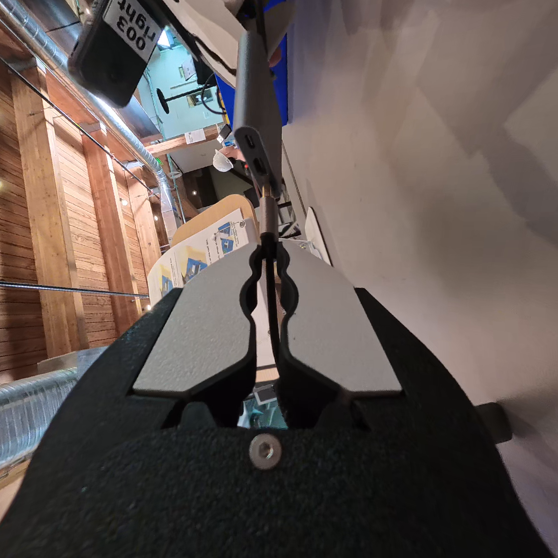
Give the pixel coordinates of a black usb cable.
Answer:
(271,308)

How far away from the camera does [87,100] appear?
366.3cm

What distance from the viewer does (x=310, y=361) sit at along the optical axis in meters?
0.071

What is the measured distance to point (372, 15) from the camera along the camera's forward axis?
154 mm

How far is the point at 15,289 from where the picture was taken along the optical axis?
2.742m

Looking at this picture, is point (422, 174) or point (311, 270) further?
point (422, 174)

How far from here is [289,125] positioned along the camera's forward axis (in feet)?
1.573

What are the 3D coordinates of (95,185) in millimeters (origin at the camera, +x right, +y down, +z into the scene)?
(-3194, -1627, 4450)

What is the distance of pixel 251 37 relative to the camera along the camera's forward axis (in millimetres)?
112

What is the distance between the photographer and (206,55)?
0.181 m

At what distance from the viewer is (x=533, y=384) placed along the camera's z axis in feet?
0.424

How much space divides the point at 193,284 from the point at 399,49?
16.4cm

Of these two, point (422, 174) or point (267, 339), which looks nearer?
point (422, 174)

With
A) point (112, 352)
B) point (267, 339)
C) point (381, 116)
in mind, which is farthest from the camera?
point (267, 339)

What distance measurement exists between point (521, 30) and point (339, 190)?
22.9cm

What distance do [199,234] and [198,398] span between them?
0.517 metres

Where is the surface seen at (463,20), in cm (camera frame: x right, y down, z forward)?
(7.1, -10.1, 10.2)

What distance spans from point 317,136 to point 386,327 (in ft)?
1.042
